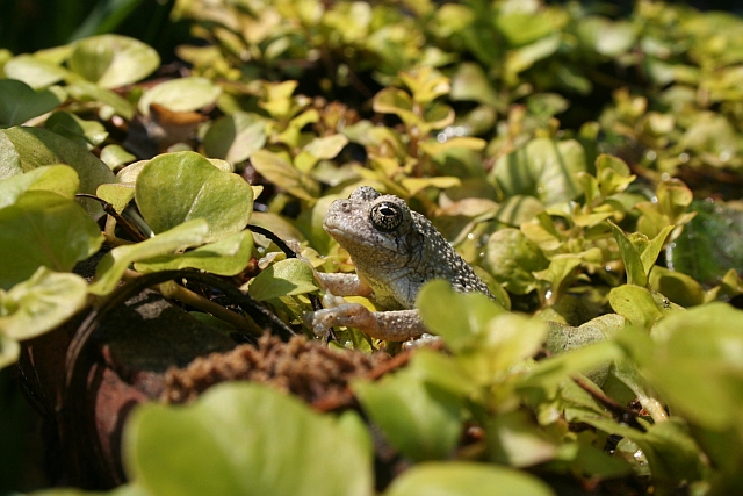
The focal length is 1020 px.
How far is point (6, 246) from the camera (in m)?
0.121
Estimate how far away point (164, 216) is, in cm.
13.1
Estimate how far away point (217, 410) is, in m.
0.100
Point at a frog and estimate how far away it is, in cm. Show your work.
Position in the image: (386, 265)
Endpoints: (365, 332), (404, 202)
Size in the image = √((404 − 365)² + (332 − 202)²) = 136 px
Physical size ≈ 2.3 cm
Depth = focal length × physical size ÷ size in the image = 1020 × 2.3 ÷ 136 = 17.2 cm
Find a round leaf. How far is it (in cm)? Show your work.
Position in the image: (192, 194)
Endpoints: (136, 182), (251, 208)
Size in the image = √((251 − 136)² + (208 − 182)²) = 118 px
Physical size ≈ 1.5 cm
Depth = focal length × physical size ÷ size in the image = 1020 × 1.5 ÷ 118 = 13.0 cm
